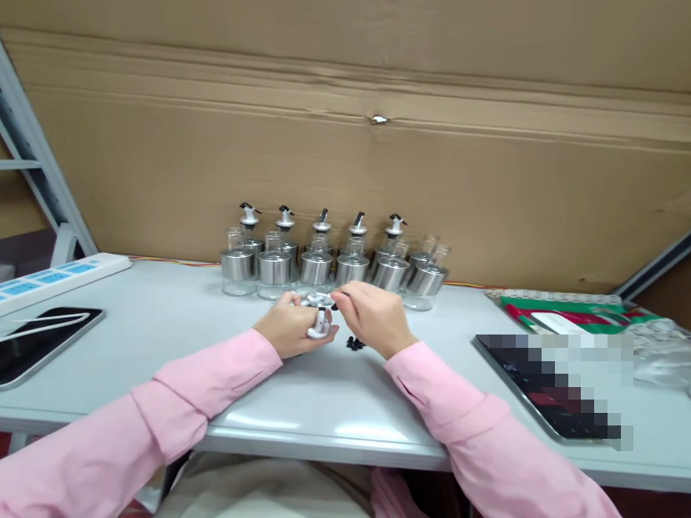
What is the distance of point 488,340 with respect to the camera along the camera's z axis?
1.289ft

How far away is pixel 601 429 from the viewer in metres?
0.286

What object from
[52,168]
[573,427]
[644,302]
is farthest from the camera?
[644,302]

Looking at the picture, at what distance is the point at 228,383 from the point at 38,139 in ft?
1.868

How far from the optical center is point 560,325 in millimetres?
475

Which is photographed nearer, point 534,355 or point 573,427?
point 573,427

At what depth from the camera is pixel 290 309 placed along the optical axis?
0.288 meters

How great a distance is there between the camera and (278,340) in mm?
270

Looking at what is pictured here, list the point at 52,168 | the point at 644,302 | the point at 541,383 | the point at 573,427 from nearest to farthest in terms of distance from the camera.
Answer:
1. the point at 573,427
2. the point at 541,383
3. the point at 52,168
4. the point at 644,302

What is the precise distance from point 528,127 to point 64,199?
2.566 ft

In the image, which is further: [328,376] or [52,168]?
[52,168]

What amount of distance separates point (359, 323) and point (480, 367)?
8.57 inches

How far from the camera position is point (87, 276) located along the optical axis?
399mm

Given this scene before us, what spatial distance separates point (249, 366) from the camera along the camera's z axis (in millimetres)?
247

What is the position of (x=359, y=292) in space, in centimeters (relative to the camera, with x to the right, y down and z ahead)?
(1.3, 4.6, 26.6)

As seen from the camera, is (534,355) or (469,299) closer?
(534,355)

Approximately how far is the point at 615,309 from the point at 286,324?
66.4 cm

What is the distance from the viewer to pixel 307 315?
0.280 metres

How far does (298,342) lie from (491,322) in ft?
1.140

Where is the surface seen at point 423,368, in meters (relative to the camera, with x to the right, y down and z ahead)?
(0.076, 0.144, 0.259)

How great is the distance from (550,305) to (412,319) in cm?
29.2

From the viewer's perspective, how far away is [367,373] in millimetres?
309

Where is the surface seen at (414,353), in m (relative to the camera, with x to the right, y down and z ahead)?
(0.069, 0.130, 0.271)
